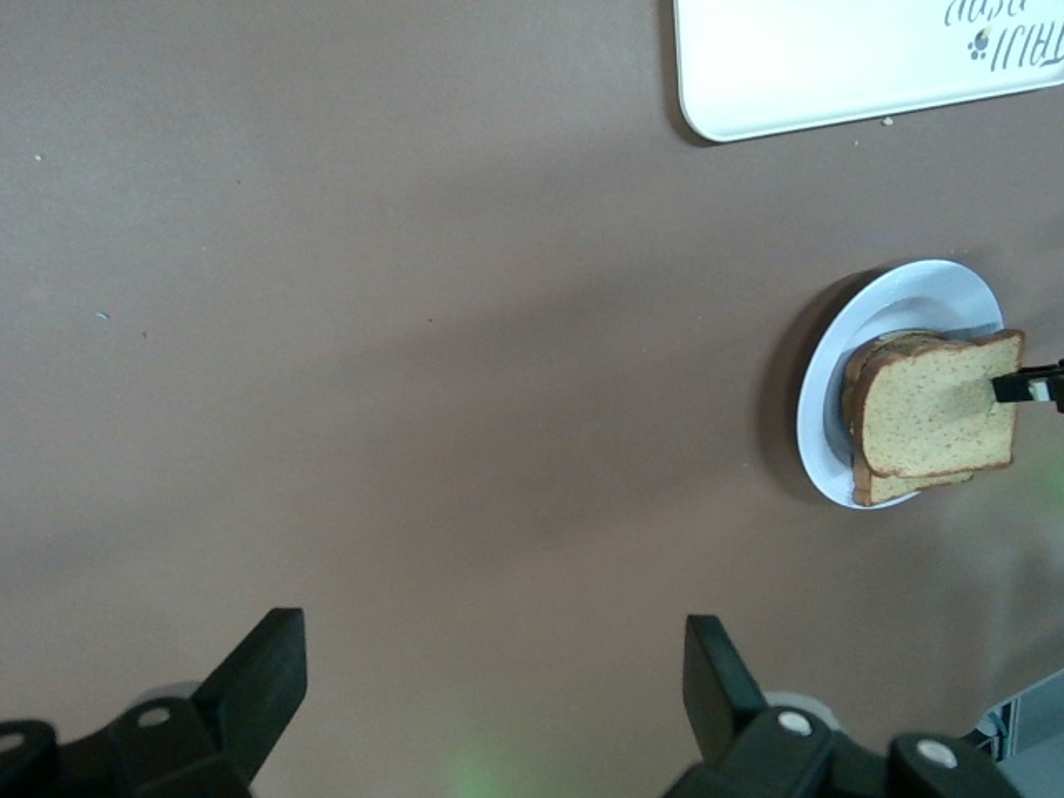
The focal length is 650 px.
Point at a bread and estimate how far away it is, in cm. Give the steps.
Location: (925, 416)
Opposite edges: (845, 410), (1011, 404)
Size in the image = sqrt((1011 - 845)**2 + (410 - 404)**2) = 166 px
Real size ~ 13.5 cm
Depth = focal length * real size / size in the image = 650 * 13.5 / 166 = 52.9 cm
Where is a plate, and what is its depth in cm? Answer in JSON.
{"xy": [925, 295], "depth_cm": 52.6}
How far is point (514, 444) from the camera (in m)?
0.479
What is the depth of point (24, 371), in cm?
36.6
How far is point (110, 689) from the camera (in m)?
0.439
